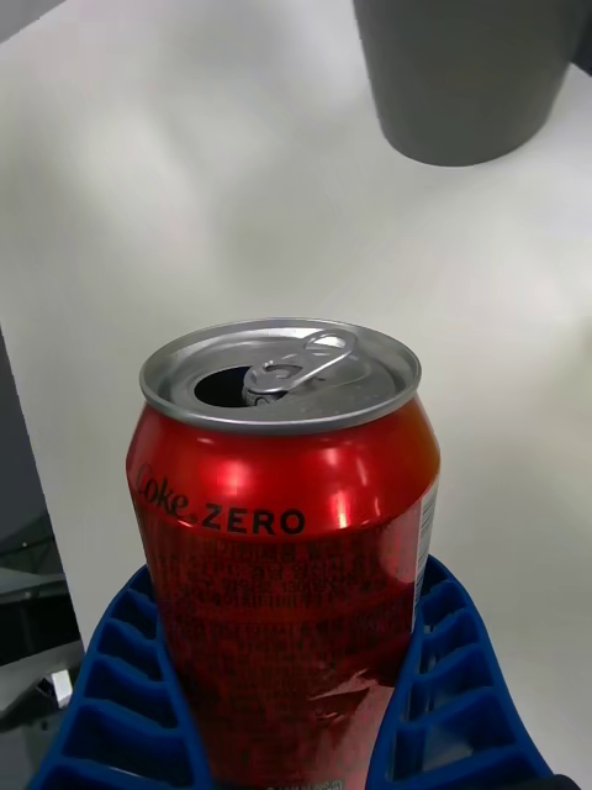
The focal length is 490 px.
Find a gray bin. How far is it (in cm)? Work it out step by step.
Location: (432, 80)
Opposite edges: (371, 82), (561, 82)
Size in the image = 561 - 371 = 190 px
Real size ≈ 15.3 cm
Depth = focal length · real size / size in the image = 490 · 15.3 / 190 = 39.5 cm
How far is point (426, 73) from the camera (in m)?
0.36
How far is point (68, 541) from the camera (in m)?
0.41
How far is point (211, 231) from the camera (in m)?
0.50
